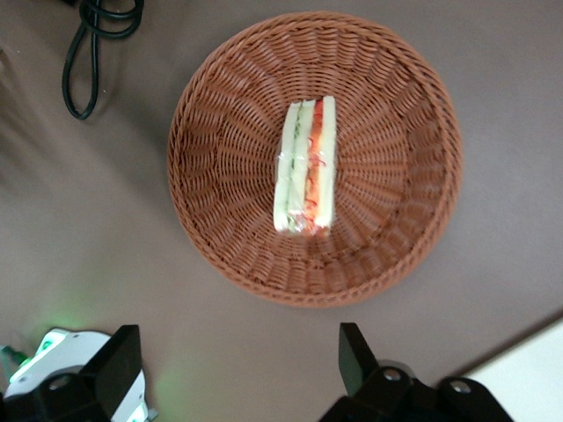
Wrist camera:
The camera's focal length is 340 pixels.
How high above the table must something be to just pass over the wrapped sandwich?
roughly 12.5 centimetres
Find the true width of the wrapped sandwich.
roughly 5.0 centimetres
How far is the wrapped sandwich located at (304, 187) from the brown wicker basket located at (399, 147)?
roughly 13.3 centimetres
